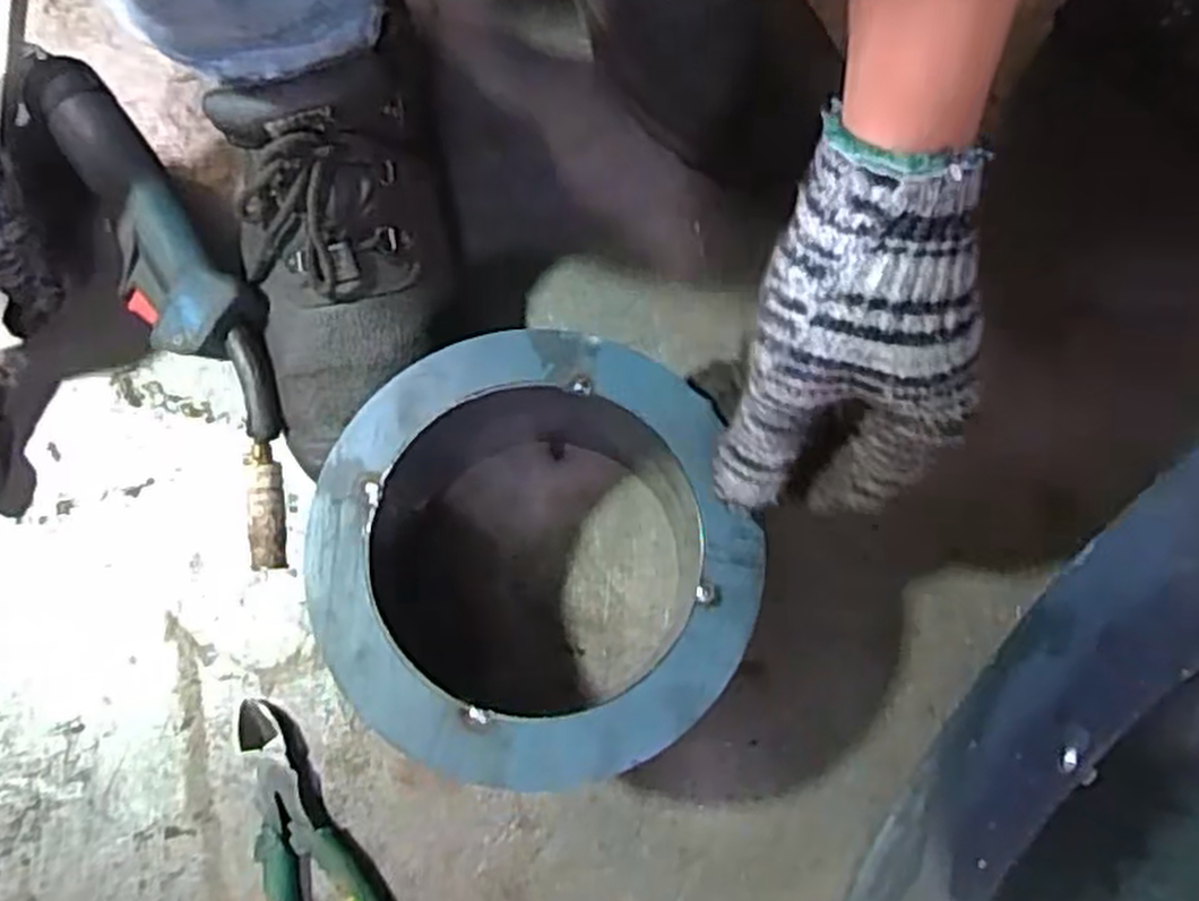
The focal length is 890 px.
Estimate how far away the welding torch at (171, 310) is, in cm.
43.8
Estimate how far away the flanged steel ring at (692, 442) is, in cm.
41.4
